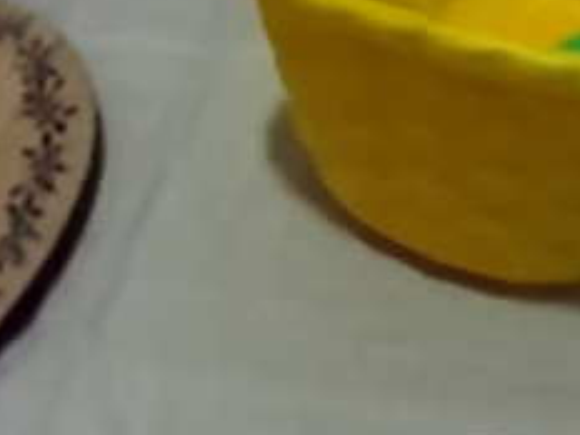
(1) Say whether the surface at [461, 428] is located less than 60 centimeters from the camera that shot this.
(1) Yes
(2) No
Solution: (1) Yes
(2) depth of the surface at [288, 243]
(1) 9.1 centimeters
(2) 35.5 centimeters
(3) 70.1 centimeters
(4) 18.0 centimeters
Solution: (2) 35.5 centimeters
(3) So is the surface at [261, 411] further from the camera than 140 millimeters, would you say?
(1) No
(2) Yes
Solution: (2) Yes
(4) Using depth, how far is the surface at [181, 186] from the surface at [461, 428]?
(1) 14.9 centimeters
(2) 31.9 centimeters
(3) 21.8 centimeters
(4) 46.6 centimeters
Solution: (1) 14.9 centimeters
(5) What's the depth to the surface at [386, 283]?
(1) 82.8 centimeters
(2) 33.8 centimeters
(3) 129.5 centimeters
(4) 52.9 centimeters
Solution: (2) 33.8 centimeters
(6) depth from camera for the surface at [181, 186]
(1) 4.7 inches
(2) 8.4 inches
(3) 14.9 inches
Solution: (3) 14.9 inches
